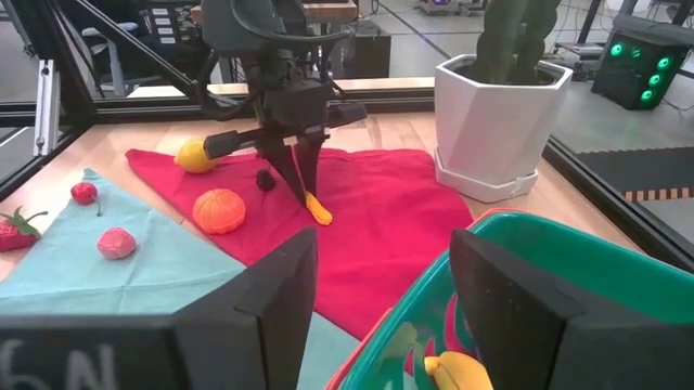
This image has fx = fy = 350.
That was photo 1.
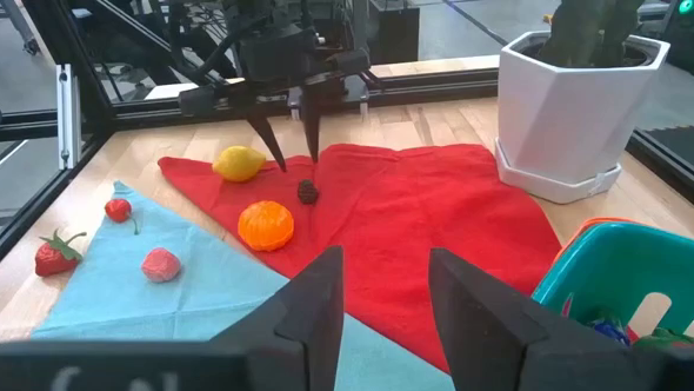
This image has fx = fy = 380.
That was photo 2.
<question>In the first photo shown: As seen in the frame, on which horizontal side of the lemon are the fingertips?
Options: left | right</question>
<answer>right</answer>
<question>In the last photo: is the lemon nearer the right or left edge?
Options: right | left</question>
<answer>left</answer>
